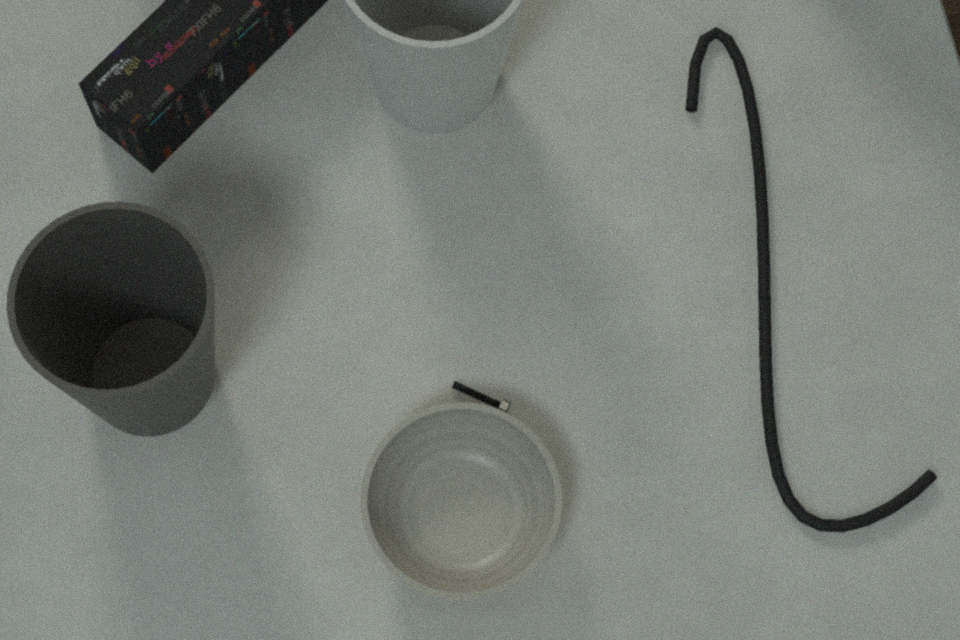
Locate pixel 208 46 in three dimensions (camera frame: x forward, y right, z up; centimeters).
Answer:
(81.7, -12.0, 12.1)

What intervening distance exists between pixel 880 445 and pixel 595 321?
13.7 centimetres

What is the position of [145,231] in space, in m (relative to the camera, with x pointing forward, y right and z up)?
(0.744, -0.135, 0.036)

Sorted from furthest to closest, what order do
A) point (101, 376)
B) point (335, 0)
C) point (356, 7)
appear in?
1. point (335, 0)
2. point (101, 376)
3. point (356, 7)

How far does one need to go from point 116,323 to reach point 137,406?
0.09 m

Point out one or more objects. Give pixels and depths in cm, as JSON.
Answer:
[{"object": "cup", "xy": [118, 315], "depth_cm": 81.0}]

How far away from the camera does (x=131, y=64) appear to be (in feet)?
2.67

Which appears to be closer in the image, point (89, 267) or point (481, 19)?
point (89, 267)

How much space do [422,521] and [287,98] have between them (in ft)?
0.70

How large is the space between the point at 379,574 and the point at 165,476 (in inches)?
4.06

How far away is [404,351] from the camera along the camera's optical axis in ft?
2.70

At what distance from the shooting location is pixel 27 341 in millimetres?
719

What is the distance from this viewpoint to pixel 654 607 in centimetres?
78.8

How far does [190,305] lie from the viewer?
2.586 ft

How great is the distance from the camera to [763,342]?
822 mm

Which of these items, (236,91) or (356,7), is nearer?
(356,7)

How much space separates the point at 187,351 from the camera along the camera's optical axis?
0.71 m

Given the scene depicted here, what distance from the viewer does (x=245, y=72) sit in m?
0.85
